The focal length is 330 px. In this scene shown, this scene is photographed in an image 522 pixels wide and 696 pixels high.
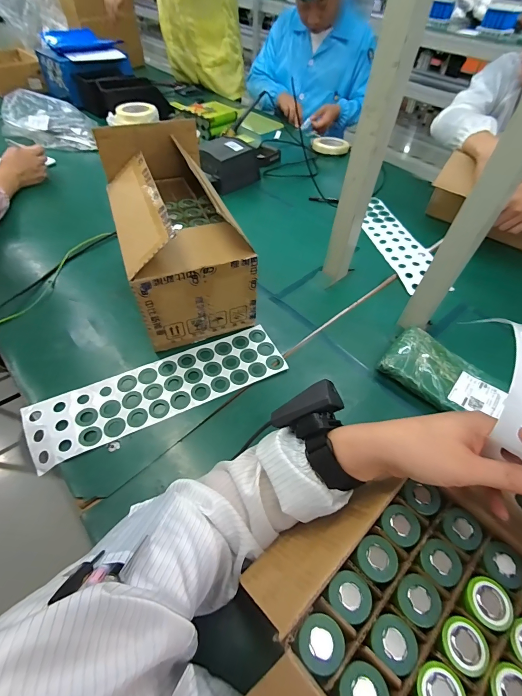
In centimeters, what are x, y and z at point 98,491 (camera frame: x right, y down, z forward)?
(-21.6, 19.0, 43.6)

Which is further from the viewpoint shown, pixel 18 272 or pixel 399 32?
pixel 18 272

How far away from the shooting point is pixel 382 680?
0.744ft

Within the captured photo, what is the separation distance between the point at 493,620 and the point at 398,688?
0.09 m

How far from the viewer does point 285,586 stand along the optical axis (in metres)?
0.27

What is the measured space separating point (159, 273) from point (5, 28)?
7.125ft

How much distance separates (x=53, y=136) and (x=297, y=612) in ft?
4.85

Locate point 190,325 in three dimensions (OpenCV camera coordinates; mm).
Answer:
(-120, -39, 562)

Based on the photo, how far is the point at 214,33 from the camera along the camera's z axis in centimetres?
144.8

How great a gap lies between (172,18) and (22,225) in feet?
4.21

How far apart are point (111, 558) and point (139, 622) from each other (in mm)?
53

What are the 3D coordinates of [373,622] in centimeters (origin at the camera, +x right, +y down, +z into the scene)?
(8.4, 20.5, 24.5)

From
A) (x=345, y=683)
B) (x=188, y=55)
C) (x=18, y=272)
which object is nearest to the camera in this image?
(x=345, y=683)

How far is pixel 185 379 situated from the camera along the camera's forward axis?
1.787 feet

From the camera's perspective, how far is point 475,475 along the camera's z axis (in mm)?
237

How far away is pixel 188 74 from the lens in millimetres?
1549

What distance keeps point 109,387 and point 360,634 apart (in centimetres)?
45.9

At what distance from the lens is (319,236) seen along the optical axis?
32.54 inches

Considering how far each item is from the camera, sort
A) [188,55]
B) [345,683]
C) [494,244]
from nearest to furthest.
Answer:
[345,683] < [494,244] < [188,55]

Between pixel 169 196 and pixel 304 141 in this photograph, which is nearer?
pixel 169 196

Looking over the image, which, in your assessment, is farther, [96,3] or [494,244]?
[96,3]

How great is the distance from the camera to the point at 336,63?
1280mm

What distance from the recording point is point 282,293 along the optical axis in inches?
27.09
